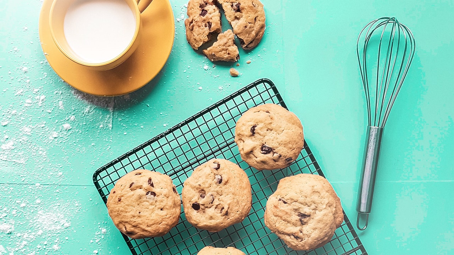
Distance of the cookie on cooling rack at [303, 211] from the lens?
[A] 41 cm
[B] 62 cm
[B]
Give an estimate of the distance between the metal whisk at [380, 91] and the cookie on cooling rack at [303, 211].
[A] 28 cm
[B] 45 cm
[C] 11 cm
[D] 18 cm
[D]
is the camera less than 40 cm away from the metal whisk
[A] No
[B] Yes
[A]
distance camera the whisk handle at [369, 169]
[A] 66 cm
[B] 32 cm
[A]
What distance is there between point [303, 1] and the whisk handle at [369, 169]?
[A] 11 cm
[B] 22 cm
[B]
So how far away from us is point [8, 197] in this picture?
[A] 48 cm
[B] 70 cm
[B]
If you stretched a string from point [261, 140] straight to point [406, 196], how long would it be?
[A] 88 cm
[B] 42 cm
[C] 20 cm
[C]
